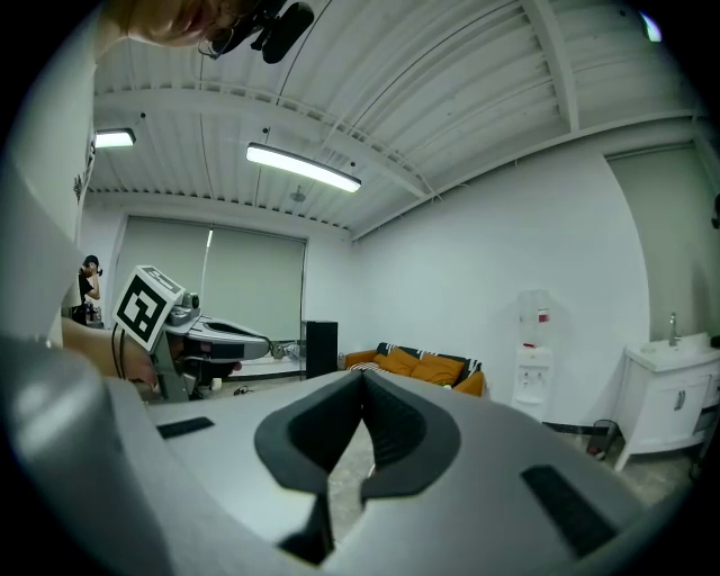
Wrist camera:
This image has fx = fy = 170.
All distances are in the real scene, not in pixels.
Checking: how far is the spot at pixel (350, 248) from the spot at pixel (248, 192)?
distance from the spot at pixel (350, 248) to the spot at pixel (248, 192) is roughly 7.6 ft

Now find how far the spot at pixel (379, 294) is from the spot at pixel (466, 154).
Measured point to point, the spot at pixel (466, 154) and the spot at pixel (379, 294) are 8.2 ft apart.

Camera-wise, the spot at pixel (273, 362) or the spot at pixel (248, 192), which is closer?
Depth-wise, of the spot at pixel (273, 362) and the spot at pixel (248, 192), the nearer is the spot at pixel (248, 192).

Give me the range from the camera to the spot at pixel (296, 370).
Seen from the camera, the spot at pixel (296, 370) lies at a depth of 9.3 ft.

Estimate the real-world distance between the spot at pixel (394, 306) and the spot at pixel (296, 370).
As the crow flies, the spot at pixel (394, 306) to the spot at pixel (296, 370) is 7.0 ft.

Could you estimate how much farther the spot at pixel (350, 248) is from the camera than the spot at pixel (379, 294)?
Relative to the spot at pixel (379, 294), the spot at pixel (350, 248) is further back by 2.4 ft.

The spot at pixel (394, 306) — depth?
The distance between the lens and the spot at pixel (394, 306) is 9.2 ft.

